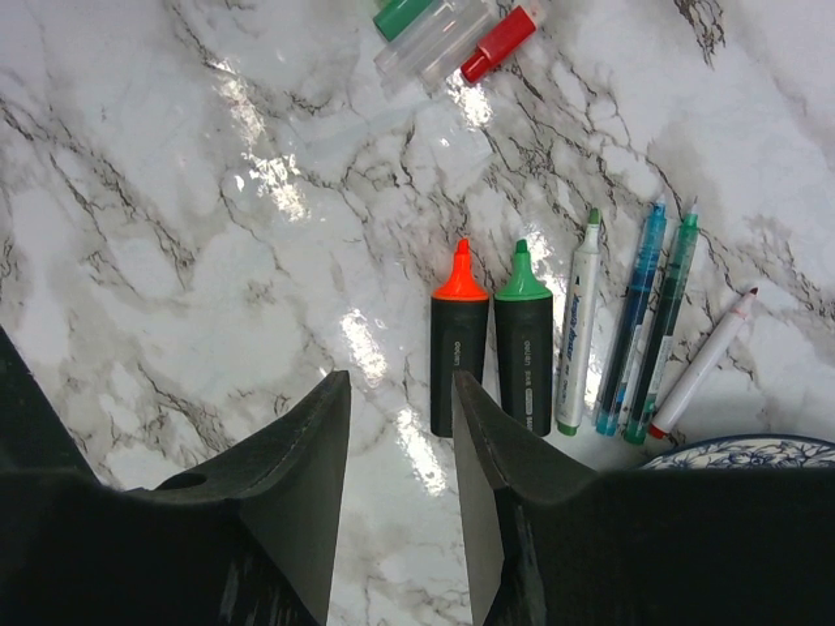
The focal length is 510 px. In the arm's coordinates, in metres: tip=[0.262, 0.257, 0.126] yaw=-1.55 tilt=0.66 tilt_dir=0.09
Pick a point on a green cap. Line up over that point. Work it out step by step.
Green cap: at (523, 287)
Going straight down, the gripper lands at: (420, 309)
Gap right in the picture ≈ 0.048 m
Gap up in the picture ≈ 0.013 m
Picture right, in the arm's axes = (cos(yaw), sin(yaw)) = (cos(-1.55), sin(-1.55)) = (0.021, -1.000)
Picture up, in the arm's axes = (-sin(yaw), cos(yaw)) = (1.000, 0.021)
Move = gap right × picture right + gap up × picture up = 0.048 × (0.021, -1.000) + 0.013 × (1.000, 0.021) = (0.014, -0.048) m
New position = tip + move = (0.262, 0.257) + (0.014, -0.048) = (0.276, 0.209) m
Length of the move = √(0.014² + (-0.048)²) = 0.050 m
Lined up before the move (within 0.02 m)? 0.050 ≥ 0.02, so no
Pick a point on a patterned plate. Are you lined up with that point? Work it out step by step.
Patterned plate: at (749, 450)
Going straight down, the gripper lands at: (420, 309)
Gap right in the picture ≈ 0.157 m
Gap up in the picture ≈ -0.065 m
Picture right, in the arm's axes = (cos(yaw), sin(yaw)) = (cos(-1.55), sin(-1.55)) = (0.021, -1.000)
Picture up, in the arm's axes = (-sin(yaw), cos(yaw)) = (1.000, 0.021)
Move = gap right × picture right + gap up × picture up = 0.157 × (0.021, -1.000) + (-0.065) × (1.000, 0.021) = (-0.062, -0.158) m
New position = tip + move = (0.262, 0.257) + (-0.062, -0.158) = (0.200, 0.099) m
Length of the move = √((-0.062)² + (-0.158)²) = 0.170 m
Lined up (within 0.02 m)? 0.170 ≥ 0.02, so no
